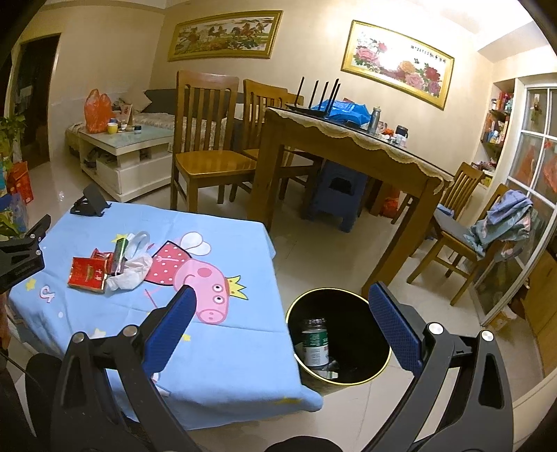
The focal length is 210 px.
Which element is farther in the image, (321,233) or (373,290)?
(321,233)

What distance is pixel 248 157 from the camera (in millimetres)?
1261

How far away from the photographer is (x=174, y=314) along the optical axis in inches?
3.34

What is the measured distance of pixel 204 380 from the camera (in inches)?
8.53

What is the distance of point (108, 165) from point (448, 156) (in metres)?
3.16

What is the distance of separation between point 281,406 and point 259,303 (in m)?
0.19

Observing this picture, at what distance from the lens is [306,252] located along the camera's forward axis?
131.4 centimetres

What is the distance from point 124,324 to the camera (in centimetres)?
24.3

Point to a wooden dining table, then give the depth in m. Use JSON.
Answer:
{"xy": [348, 146], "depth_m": 0.767}

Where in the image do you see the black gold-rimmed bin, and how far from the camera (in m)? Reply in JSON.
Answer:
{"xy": [348, 316], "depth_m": 0.485}

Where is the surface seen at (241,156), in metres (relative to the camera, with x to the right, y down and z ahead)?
(-0.242, -0.403, 1.228)

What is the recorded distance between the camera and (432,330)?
6.3 cm

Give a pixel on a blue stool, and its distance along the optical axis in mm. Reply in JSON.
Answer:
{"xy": [336, 196], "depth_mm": 1499}

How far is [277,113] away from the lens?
0.81 metres

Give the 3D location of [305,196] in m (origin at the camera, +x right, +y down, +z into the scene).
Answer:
(0.177, -0.200, 1.607)

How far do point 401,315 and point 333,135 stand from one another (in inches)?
31.39

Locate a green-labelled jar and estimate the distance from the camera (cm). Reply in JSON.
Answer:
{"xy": [315, 342], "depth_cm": 44.8}

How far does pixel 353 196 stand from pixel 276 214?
0.58 m

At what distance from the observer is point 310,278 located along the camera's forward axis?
3.708ft

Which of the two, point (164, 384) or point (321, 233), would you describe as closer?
point (164, 384)

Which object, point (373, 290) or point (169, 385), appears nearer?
point (373, 290)
